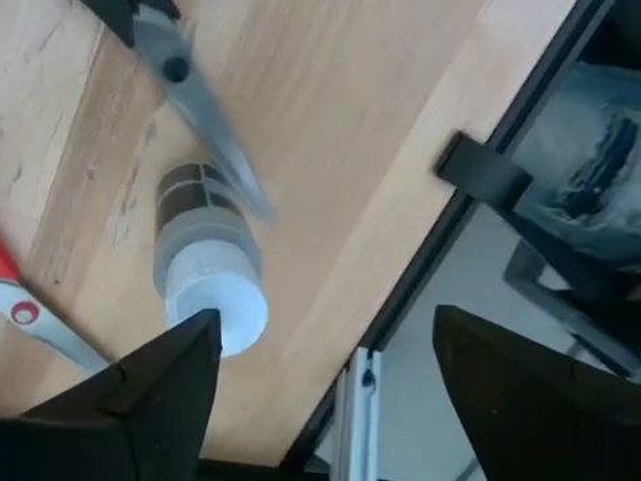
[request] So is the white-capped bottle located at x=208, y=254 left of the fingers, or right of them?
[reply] Left for the white-capped bottle located at x=208, y=254.
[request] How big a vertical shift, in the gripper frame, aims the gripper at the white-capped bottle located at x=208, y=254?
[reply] 0.013 m up in the tool frame.
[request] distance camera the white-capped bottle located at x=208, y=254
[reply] 0.115 m.
